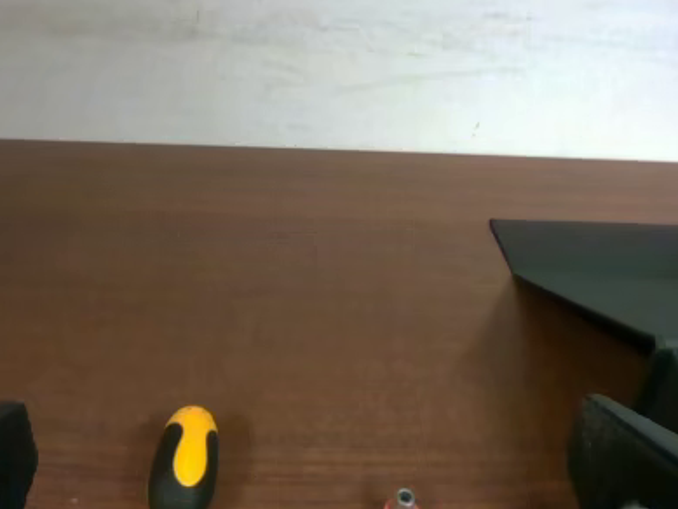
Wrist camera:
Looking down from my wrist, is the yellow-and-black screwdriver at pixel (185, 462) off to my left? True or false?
True
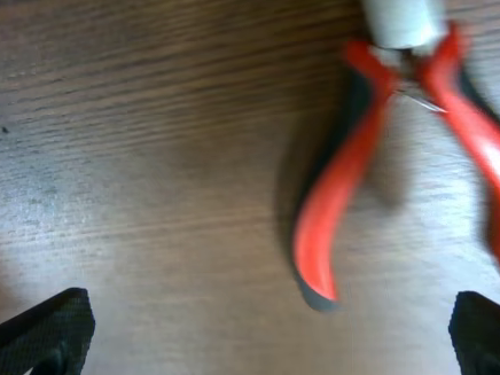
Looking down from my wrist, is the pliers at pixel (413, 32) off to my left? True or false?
False
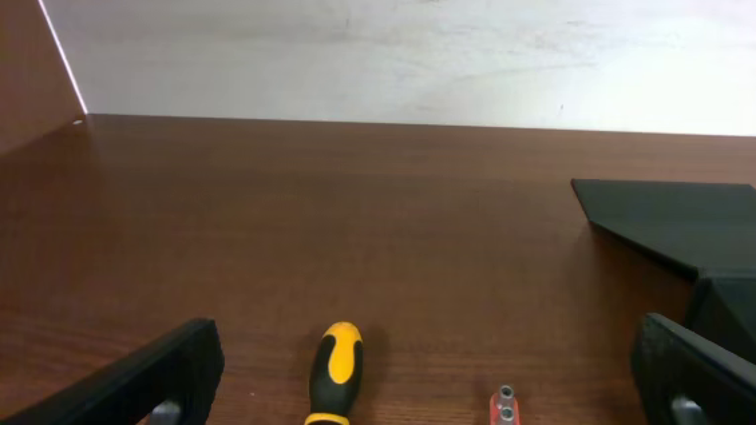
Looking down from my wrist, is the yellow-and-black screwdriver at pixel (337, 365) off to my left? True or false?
True
